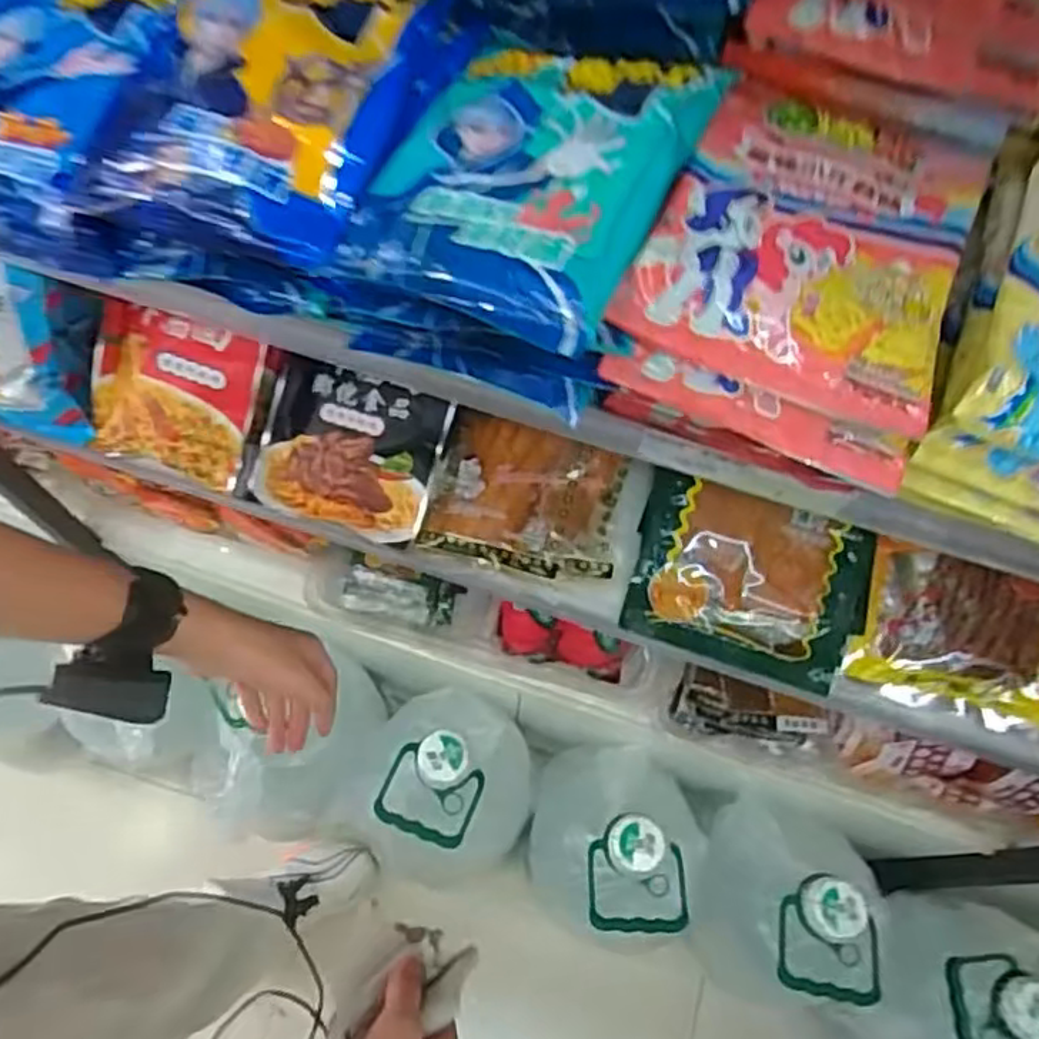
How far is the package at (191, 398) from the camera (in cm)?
72.8
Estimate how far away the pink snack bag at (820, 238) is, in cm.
34.6
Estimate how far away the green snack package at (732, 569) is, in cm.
69.4
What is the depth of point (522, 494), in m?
0.69
